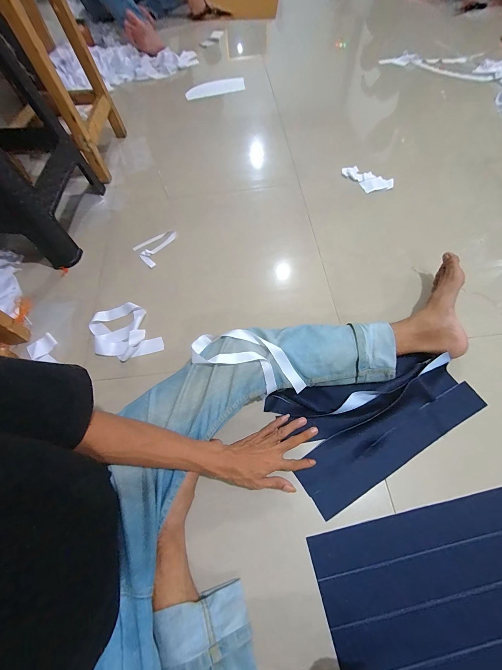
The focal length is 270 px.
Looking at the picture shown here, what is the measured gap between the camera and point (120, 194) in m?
0.934

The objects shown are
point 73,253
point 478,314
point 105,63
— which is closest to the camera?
point 478,314

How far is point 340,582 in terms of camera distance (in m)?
0.405

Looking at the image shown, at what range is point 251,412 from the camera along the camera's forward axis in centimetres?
53.9

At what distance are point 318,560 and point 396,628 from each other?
0.428ft

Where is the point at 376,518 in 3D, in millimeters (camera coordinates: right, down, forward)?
(214, 316, 443)

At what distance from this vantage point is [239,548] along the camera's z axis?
0.432 meters

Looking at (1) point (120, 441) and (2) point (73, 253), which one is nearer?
(1) point (120, 441)

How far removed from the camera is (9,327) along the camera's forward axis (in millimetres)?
617

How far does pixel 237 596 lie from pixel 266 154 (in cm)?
187.4

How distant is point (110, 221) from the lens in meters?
0.872

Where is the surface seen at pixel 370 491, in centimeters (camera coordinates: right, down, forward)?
(21.3, 28.1, 46.4)

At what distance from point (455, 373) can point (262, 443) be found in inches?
17.22

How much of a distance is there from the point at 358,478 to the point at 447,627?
22.1 centimetres

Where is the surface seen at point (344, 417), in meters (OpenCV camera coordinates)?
(0.181, 0.162, 0.516)

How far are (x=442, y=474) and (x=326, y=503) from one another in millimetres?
219

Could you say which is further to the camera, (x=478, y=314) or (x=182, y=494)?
(x=478, y=314)

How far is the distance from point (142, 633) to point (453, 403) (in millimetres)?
636

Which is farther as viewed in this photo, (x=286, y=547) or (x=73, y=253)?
(x=73, y=253)

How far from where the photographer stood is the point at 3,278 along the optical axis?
2.562ft

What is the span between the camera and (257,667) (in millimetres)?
358

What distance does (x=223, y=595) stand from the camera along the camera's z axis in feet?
1.263

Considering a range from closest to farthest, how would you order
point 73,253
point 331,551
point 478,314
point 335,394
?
point 331,551, point 335,394, point 478,314, point 73,253
